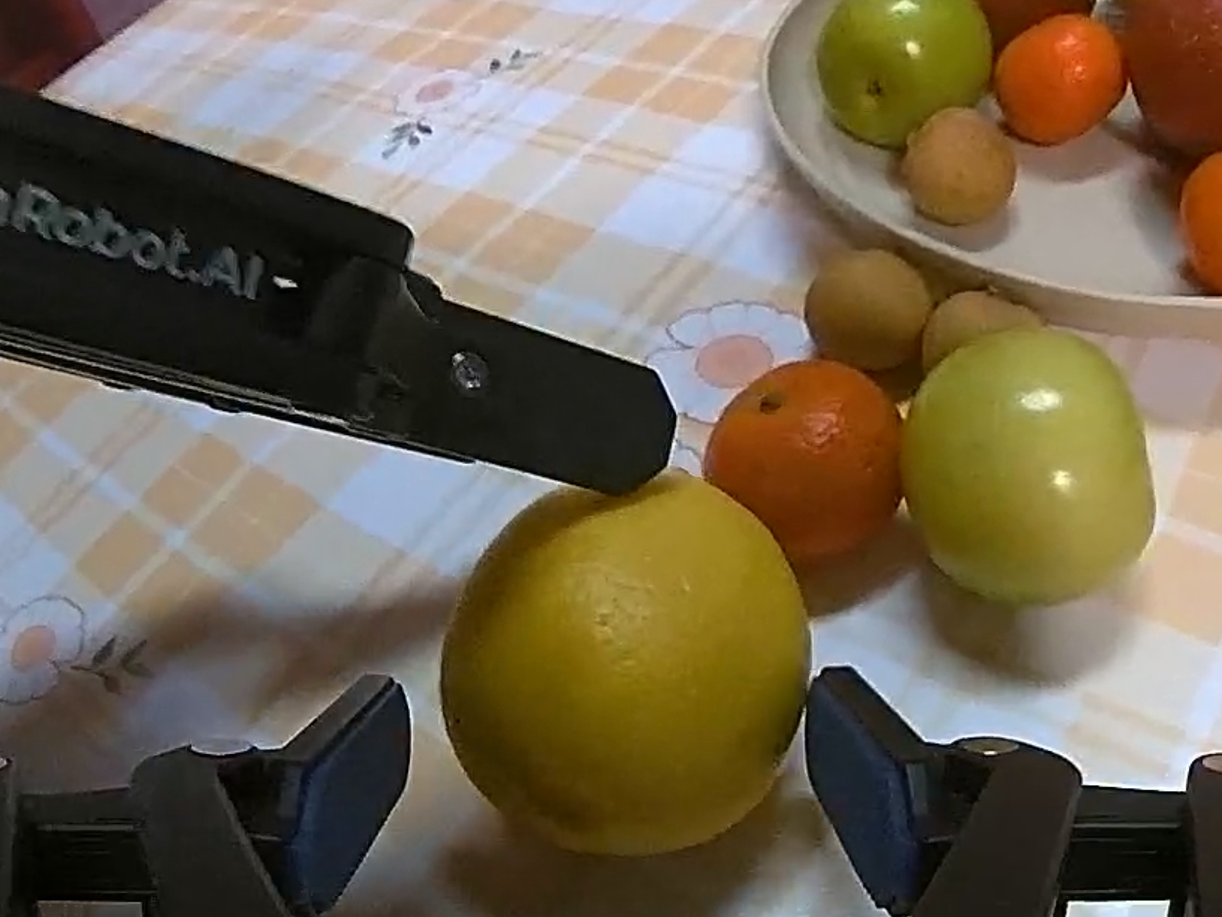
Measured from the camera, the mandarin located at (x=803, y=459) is 19.0 cm away.
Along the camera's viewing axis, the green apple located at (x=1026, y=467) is 16.8 cm out.
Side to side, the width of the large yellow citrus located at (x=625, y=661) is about 4.9 cm.
